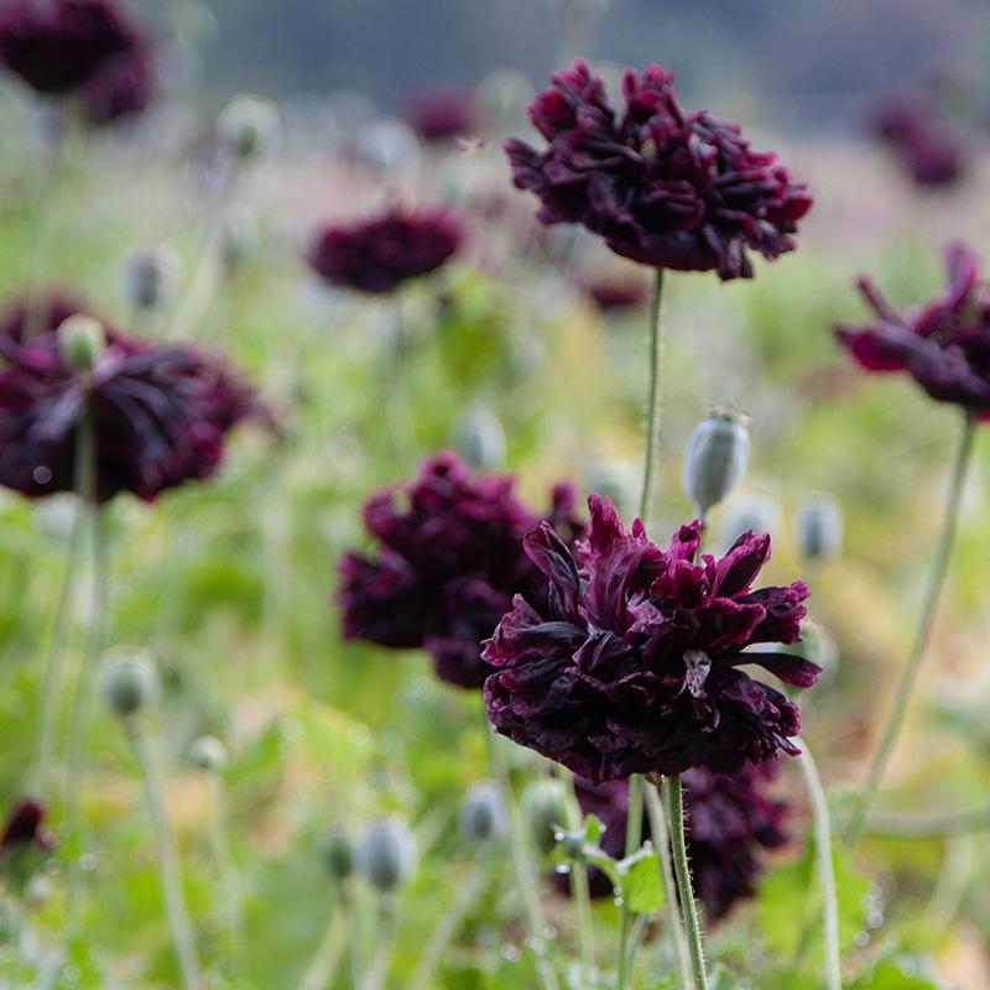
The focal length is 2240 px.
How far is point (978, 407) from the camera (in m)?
0.777
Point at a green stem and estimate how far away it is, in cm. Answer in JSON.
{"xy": [922, 634], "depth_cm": 77.2}
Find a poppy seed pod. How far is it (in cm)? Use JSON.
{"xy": [715, 458], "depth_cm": 69.6}
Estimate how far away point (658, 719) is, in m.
0.564
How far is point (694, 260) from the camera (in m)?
0.683
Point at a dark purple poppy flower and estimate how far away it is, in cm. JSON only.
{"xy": [647, 654], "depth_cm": 56.4}
